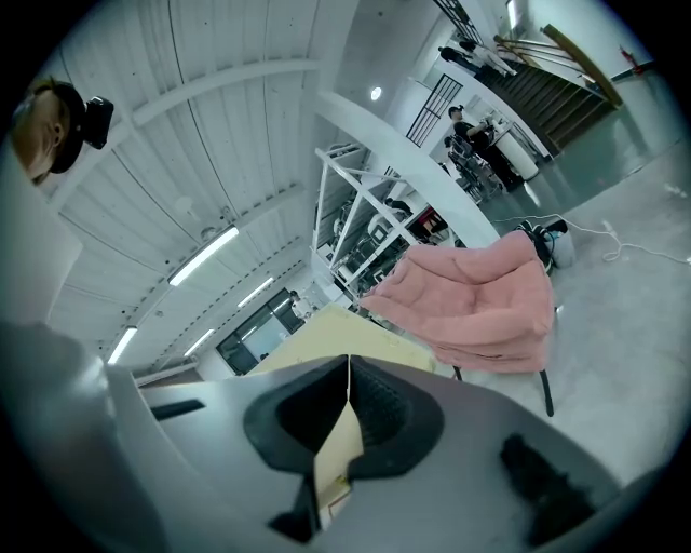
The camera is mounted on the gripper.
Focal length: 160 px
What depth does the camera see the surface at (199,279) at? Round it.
Around 8 ft
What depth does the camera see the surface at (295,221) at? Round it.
Around 12 ft
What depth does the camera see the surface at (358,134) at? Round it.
Around 4 ft
